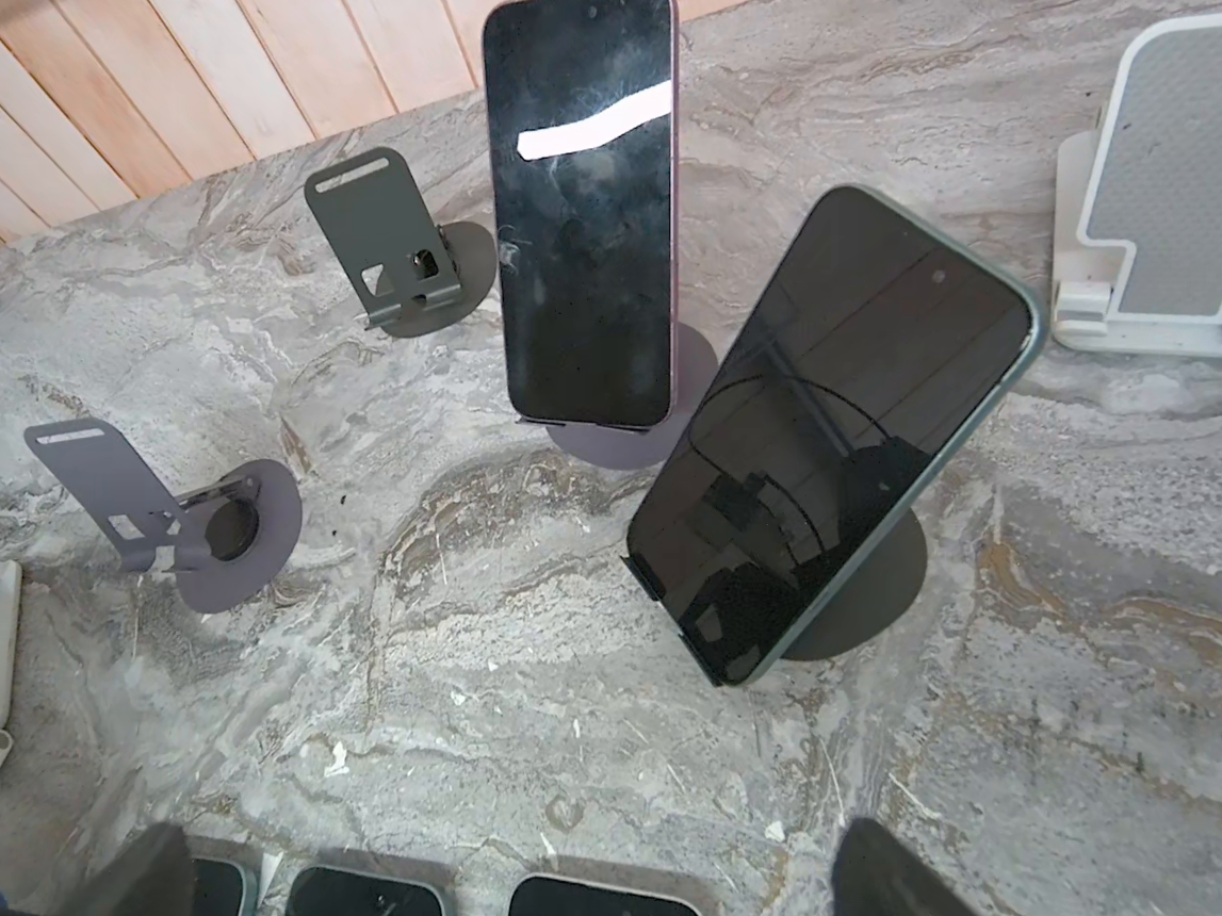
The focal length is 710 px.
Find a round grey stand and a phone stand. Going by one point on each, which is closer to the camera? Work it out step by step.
Round grey stand: pixel (874, 601), depth ≈ 26.3 cm
Phone stand: pixel (228, 525), depth ≈ 39.6 cm
Depths: 26.3 < 39.6
Answer: round grey stand
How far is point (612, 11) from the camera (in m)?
0.24
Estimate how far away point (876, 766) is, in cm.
23.9
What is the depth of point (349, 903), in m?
0.27
